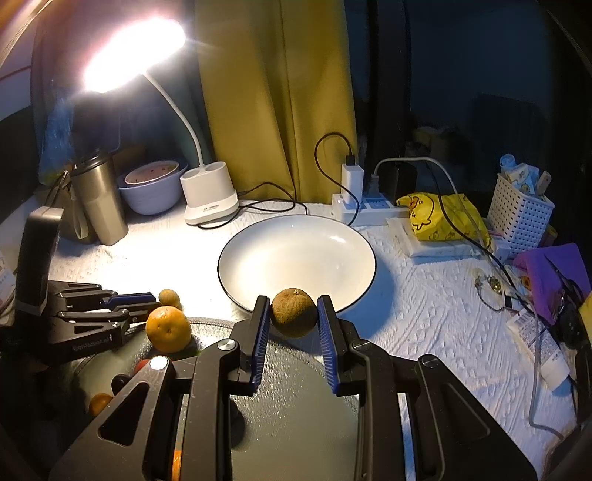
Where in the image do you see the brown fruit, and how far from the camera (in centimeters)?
(294, 312), 10.7 centimeters

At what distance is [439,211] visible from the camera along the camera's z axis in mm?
258

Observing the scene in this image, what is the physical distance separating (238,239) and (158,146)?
364 mm

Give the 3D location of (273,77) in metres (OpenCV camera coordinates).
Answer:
(-0.030, -0.256, 0.286)

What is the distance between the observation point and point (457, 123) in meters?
0.33

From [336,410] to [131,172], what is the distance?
0.54 m

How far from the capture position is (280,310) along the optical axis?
4.30 inches

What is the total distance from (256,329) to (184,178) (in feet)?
1.25

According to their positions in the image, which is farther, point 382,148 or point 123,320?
point 382,148

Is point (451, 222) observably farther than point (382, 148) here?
No

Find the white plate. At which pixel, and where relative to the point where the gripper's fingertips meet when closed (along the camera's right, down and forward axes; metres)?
[236, 255], offset (-0.071, -0.020, 0.149)

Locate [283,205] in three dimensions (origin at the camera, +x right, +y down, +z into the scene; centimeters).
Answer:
(-1.8, -6.7, 42.0)

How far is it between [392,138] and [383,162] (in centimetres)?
8.9

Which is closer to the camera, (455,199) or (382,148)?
(455,199)

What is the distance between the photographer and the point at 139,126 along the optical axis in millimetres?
401

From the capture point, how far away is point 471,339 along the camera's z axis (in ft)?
0.56

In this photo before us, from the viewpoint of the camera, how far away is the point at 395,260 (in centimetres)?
28.3

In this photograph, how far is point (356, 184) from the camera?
1.119 feet

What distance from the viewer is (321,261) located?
0.931 feet
